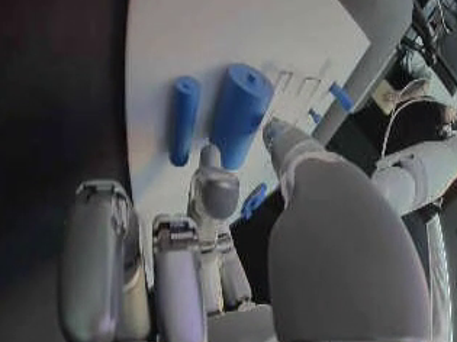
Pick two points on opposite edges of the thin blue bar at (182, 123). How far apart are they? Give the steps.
Real span ≈ 4.8 cm
Opposite edges: (177, 166), (188, 76)
Span in the image = √((188 - 177)² + (166 - 76)²) = 91 px
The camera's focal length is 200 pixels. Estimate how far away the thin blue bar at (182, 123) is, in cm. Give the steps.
Depth = focal length · real span / span in the image = 200 · 4.8 / 91 = 10.5 cm
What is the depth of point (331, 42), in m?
0.188
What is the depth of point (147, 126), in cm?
10.3
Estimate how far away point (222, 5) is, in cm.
8.4
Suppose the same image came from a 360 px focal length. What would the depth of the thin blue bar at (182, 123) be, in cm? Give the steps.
Depth = focal length · real span / span in the image = 360 · 4.8 / 91 = 19.0 cm
